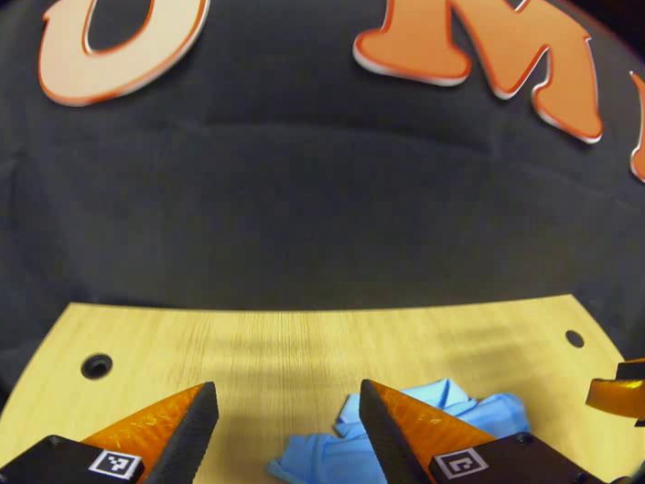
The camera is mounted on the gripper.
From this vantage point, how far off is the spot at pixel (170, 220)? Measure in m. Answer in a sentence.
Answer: The camera sees the spot at pixel (170, 220) at a depth of 0.321 metres.
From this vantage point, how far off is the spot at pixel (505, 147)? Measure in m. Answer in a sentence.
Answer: The camera sees the spot at pixel (505, 147) at a depth of 0.313 metres.
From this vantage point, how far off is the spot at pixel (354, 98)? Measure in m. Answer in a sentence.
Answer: The camera sees the spot at pixel (354, 98) at a depth of 0.271 metres.
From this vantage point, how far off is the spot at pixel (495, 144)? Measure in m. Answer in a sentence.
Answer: The camera sees the spot at pixel (495, 144) at a depth of 0.309 metres.
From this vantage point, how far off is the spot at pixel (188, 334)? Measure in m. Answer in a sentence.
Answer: The camera sees the spot at pixel (188, 334) at a depth of 0.364 metres.
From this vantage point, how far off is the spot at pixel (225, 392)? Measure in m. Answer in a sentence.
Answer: The camera sees the spot at pixel (225, 392) at a depth of 0.286 metres.
